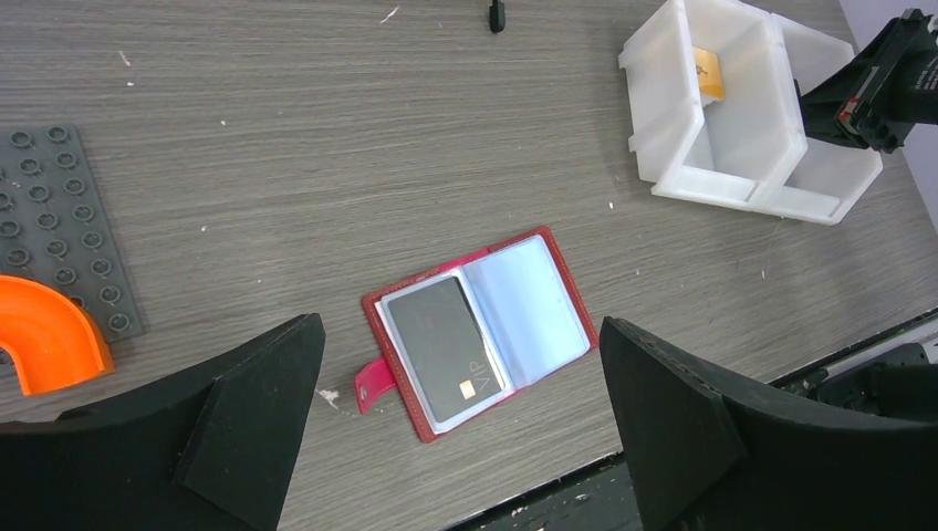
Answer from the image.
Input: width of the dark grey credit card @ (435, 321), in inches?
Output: 2
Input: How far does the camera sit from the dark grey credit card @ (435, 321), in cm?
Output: 32
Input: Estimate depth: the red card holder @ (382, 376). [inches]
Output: 12
